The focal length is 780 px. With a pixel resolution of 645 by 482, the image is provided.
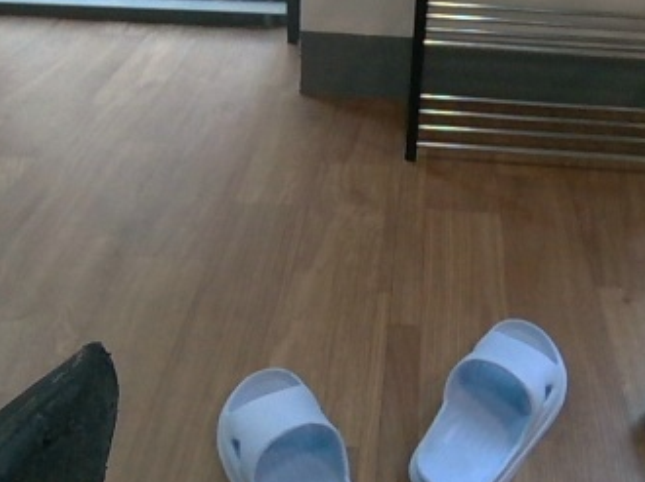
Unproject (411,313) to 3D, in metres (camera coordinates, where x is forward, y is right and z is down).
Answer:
(0.882, 0.101, 0.081)

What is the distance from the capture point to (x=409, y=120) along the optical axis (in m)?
1.196

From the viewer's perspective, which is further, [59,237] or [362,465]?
[59,237]

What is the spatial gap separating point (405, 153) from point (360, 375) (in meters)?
0.474

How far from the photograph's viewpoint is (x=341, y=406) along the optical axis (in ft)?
2.552

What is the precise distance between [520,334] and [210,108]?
0.760 m

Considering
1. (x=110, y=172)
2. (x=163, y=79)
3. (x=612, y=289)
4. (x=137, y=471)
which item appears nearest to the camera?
(x=137, y=471)

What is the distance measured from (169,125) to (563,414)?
81.0 cm

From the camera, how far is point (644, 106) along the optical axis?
1310 mm

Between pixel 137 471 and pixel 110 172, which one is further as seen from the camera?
pixel 110 172

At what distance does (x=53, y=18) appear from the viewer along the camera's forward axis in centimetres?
175.9

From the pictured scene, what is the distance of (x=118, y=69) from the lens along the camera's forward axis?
4.924 feet

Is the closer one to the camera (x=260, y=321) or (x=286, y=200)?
(x=260, y=321)

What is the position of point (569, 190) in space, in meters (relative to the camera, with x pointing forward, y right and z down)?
(1.089, 0.350, -0.072)

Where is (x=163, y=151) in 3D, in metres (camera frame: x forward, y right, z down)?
(1.219, -0.246, -0.140)

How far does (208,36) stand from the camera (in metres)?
1.644

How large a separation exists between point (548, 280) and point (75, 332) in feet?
1.789

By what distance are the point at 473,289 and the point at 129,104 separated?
74.6cm

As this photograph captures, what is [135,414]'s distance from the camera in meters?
0.773

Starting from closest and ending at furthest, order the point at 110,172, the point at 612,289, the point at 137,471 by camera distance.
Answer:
1. the point at 137,471
2. the point at 612,289
3. the point at 110,172

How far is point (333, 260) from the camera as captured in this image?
0.966 m

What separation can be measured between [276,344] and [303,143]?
464mm

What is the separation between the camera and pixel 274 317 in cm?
88.3
